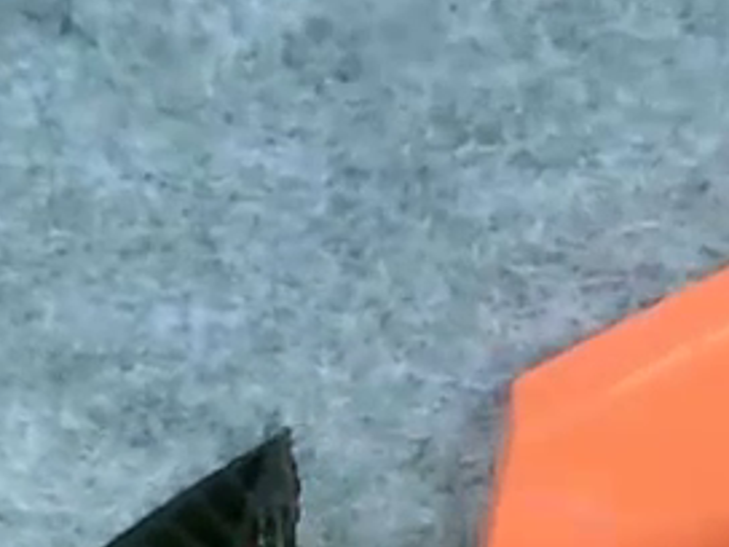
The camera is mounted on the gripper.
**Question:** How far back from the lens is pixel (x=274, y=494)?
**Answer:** 11.9 cm.

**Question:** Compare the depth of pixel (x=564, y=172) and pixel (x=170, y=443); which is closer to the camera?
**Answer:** Pixel (x=564, y=172).

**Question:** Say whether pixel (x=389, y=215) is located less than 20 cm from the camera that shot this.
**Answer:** Yep.

